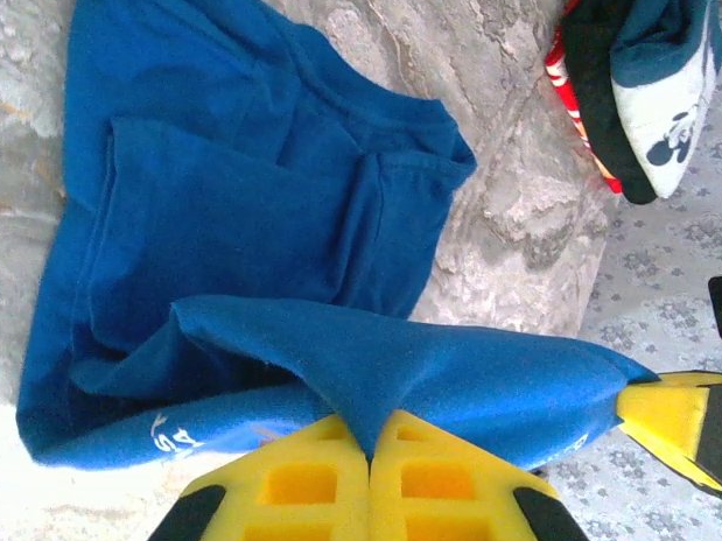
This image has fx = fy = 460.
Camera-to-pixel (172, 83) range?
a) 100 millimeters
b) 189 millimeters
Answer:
b)
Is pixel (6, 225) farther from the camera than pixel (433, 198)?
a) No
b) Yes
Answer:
a)
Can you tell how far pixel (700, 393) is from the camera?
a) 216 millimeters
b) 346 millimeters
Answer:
a)
